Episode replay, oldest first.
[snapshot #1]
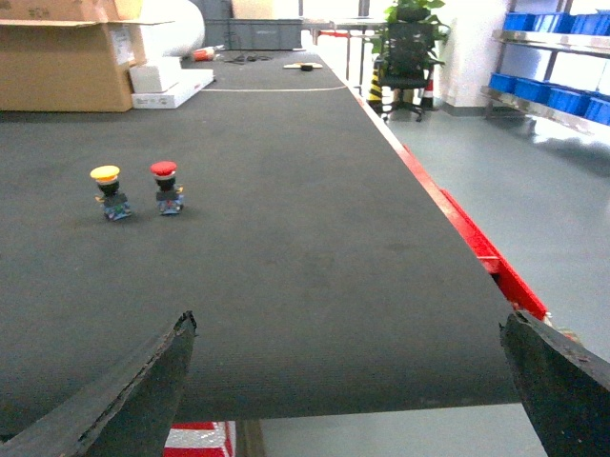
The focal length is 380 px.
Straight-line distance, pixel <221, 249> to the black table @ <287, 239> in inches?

Straight line: 3.7in.

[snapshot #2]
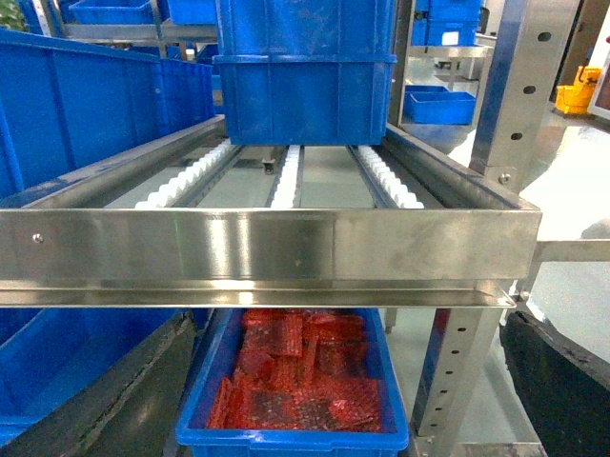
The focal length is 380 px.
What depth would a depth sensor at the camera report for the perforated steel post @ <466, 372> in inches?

Its depth is about 24.9in.

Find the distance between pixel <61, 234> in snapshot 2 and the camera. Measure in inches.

It's about 12.9in away.

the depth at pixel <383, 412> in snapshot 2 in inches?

Pixel <383, 412> in snapshot 2 sits about 26.2in away.

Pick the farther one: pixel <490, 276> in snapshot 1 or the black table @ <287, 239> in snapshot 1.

My answer is the black table @ <287, 239> in snapshot 1.

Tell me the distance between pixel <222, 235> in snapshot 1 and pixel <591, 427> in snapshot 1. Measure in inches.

Somewhere around 20.4in.

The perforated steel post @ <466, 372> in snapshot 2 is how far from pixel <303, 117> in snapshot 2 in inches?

I'd say 21.9in.

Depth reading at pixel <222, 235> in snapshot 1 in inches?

Roughly 21.9in.

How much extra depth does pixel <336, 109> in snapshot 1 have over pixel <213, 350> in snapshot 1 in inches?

Something like 33.0in.

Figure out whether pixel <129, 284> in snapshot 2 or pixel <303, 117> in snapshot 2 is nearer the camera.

Pixel <129, 284> in snapshot 2 is nearer the lens.

